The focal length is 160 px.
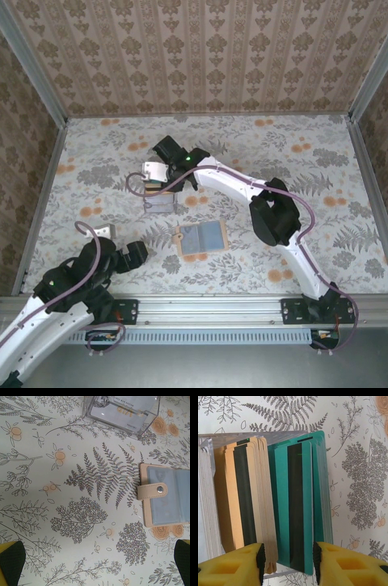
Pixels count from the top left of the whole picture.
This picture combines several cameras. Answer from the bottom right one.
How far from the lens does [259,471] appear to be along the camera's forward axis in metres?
0.100

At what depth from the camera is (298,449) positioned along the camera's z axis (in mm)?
106

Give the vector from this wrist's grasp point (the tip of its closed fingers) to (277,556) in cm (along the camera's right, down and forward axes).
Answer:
(-0.9, 0.9, 1.2)

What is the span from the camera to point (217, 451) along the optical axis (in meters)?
0.106

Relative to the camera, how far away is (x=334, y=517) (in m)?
0.200

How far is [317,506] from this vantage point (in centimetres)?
10.4

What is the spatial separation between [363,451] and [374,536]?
125 millimetres

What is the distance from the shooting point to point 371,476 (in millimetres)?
225

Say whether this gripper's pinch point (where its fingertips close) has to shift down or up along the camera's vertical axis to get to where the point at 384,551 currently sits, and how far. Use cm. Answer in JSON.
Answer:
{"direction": "down", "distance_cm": 5.7}

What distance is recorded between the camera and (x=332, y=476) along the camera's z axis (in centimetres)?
19.8

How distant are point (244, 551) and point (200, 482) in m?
0.052

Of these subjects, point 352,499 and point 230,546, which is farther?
point 352,499

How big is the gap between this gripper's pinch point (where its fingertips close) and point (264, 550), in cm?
1.8

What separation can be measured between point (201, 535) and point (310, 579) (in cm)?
14.4

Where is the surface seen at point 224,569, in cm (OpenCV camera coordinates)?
(-3.1, 3.6, 6.9)

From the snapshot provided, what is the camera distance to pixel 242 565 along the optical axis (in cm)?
6.4

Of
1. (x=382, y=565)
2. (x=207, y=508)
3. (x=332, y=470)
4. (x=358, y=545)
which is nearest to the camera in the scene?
(x=382, y=565)

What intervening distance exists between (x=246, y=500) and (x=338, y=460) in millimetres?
141

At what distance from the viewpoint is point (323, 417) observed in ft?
0.627

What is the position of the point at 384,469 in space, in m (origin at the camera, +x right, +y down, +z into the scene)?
(0.138, -0.033, 0.236)

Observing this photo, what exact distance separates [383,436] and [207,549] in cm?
26.4

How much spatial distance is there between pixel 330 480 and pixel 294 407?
0.096 metres

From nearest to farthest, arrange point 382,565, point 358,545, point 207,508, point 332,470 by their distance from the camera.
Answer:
point 382,565 < point 207,508 < point 332,470 < point 358,545

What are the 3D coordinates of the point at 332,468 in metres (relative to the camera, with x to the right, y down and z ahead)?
(0.050, -0.028, 0.198)

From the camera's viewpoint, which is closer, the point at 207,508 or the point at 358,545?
the point at 207,508

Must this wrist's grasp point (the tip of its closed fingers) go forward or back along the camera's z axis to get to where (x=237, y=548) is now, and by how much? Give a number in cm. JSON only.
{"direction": "forward", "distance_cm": 1.8}

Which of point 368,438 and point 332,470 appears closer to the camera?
point 332,470
